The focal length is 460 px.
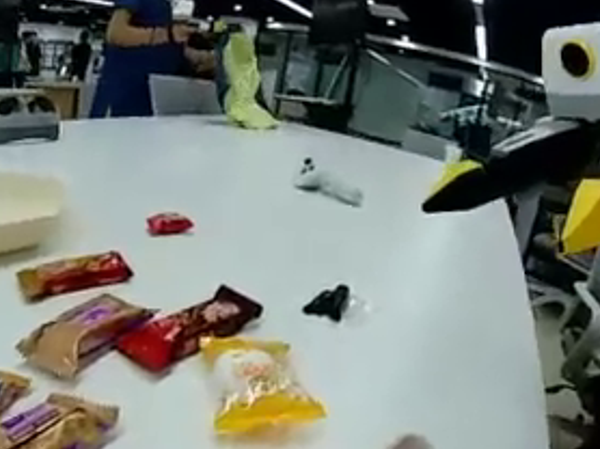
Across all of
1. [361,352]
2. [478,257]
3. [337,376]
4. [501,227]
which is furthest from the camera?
[501,227]

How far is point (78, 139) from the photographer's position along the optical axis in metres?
0.89

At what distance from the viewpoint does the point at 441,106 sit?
17.863ft

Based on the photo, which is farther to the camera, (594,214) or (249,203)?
(249,203)

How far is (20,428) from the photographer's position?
0.452 ft

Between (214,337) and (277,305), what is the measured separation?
0.280 ft

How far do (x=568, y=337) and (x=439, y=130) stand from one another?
4486 mm

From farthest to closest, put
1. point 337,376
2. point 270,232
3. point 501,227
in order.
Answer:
point 501,227, point 270,232, point 337,376

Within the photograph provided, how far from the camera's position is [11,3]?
2.98 m

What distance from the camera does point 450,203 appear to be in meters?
0.27

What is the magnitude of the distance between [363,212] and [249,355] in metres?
0.46

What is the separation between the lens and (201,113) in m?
1.85

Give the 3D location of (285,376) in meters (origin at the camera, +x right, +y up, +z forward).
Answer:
(-0.006, -0.075, 0.219)

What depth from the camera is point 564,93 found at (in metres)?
0.26

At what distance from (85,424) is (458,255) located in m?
0.49

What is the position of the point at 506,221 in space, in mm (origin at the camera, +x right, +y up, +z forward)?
(418, 17, 862)

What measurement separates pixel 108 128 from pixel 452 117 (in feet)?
16.25

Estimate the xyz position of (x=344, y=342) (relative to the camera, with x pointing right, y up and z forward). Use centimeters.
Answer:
(3.0, -7.8, 29.7)

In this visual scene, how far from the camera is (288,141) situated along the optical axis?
135.6cm

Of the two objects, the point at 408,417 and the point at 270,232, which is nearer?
the point at 408,417

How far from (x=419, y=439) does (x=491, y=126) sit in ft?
18.35

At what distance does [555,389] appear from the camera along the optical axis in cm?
123.2

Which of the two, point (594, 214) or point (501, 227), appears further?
point (501, 227)
